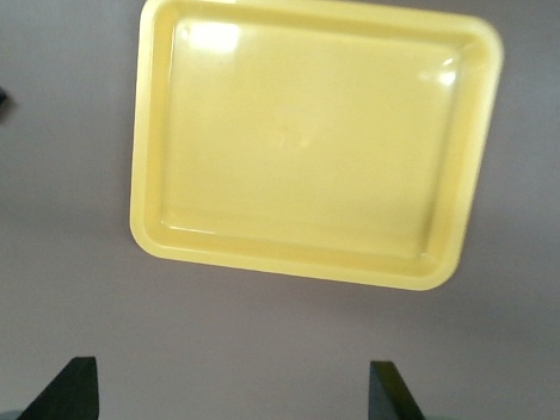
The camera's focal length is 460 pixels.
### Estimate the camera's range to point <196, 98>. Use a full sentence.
The distance between the lens and point <196, 98> is 18.2 inches.

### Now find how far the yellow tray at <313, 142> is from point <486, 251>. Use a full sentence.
The 3D distance between point <486, 251> and the yellow tray at <313, 142> comes to 8.5 inches.

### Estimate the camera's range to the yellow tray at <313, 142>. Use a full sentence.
Seen from the camera, the yellow tray at <313, 142> lies at a depth of 18.5 inches.

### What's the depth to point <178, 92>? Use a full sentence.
The estimated depth of point <178, 92> from the camera is 18.2 inches.

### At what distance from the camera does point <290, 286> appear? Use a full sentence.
By my estimate, point <290, 286> is 19.9 inches from the camera.

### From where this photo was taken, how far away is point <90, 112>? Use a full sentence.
From where the picture was taken, point <90, 112> is about 18.5 inches away.

